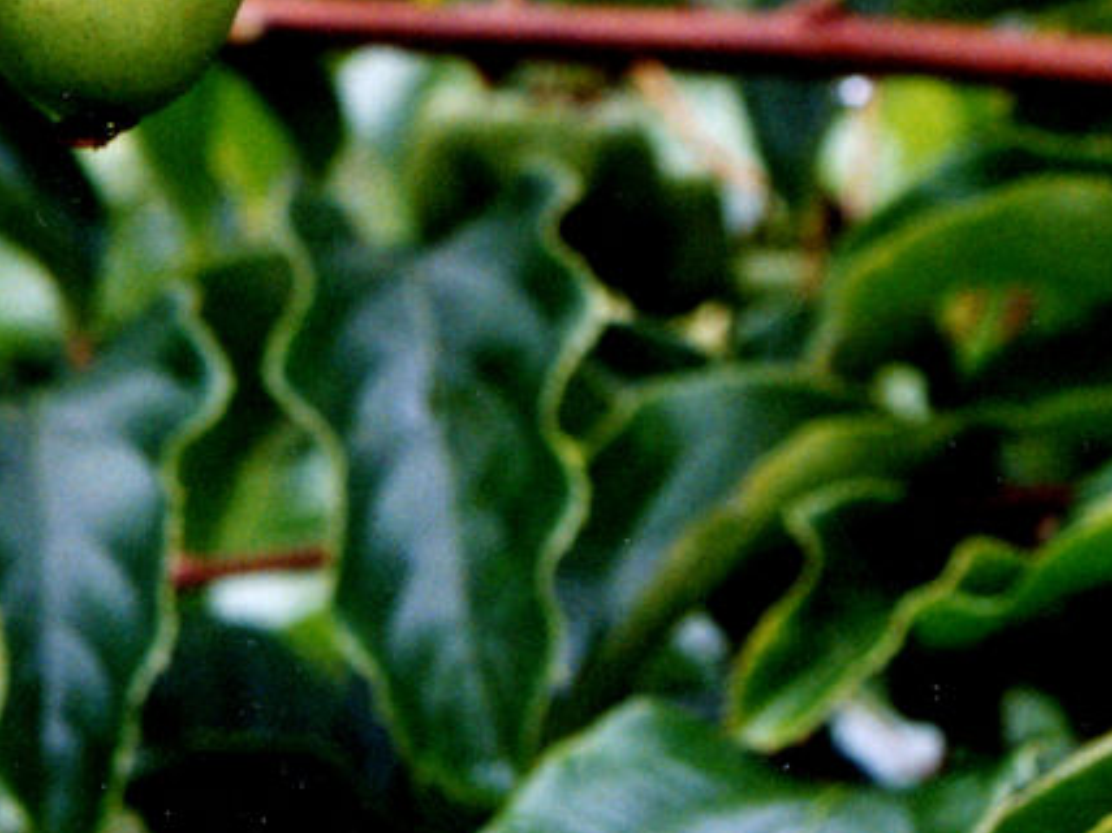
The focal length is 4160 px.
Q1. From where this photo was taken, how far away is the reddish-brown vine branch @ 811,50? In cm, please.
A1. 46.0

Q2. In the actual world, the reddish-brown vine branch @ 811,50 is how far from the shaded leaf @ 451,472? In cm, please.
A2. 8.3

